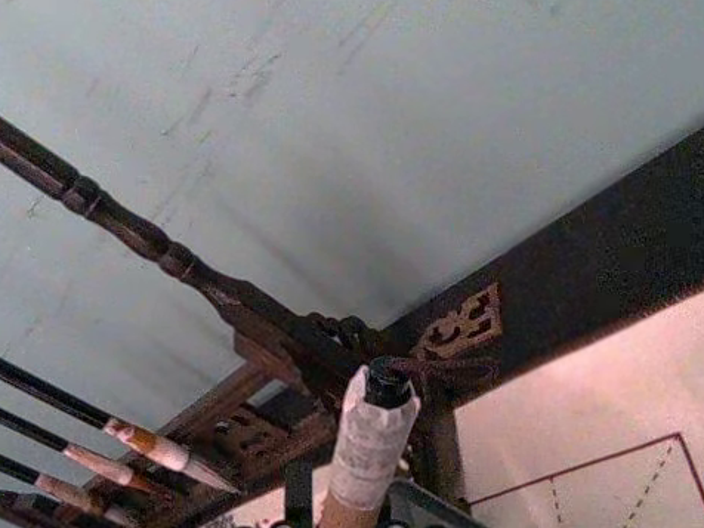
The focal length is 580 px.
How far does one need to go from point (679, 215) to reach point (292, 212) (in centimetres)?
19.4

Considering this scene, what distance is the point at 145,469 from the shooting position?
1.027 feet

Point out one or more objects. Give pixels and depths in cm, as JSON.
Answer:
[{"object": "whitish end cap", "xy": [370, 437], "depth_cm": 12.1}]

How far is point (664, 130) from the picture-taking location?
29.8 centimetres

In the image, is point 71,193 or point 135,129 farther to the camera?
point 135,129

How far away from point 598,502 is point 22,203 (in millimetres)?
346

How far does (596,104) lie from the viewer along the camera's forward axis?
291 mm

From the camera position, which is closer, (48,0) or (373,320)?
(48,0)

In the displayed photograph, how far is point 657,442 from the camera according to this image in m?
0.213

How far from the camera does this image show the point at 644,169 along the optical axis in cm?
30.1

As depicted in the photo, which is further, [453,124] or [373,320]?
[373,320]

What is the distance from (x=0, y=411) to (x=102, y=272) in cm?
13.2

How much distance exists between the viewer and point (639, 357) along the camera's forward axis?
0.782 ft

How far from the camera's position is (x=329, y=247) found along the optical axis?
1.178 feet

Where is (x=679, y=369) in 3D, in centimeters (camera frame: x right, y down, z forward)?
(12.2, 3.9, 22.3)

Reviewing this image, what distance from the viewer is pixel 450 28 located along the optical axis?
27.0 cm

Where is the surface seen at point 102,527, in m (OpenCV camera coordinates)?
(-0.166, 0.176, 0.367)

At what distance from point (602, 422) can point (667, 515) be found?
43mm
